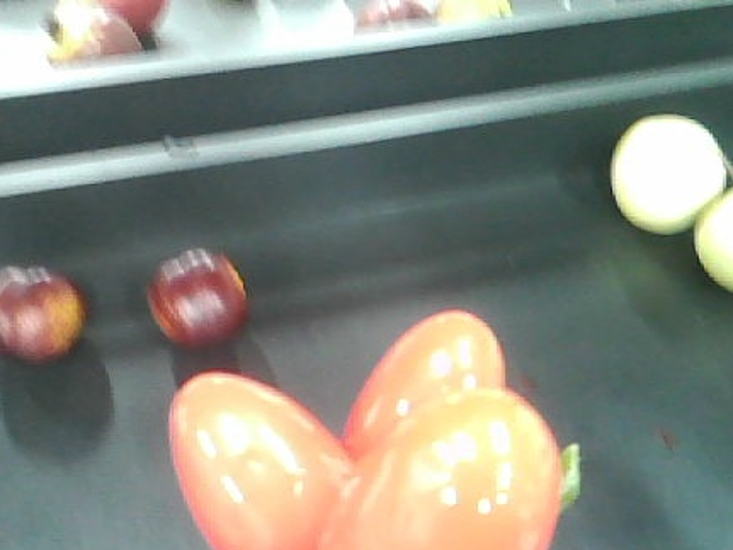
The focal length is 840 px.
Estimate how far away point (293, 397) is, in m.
0.555
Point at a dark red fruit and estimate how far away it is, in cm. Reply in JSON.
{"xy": [196, 293], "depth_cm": 54.5}
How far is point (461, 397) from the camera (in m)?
0.091
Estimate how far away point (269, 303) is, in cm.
61.0
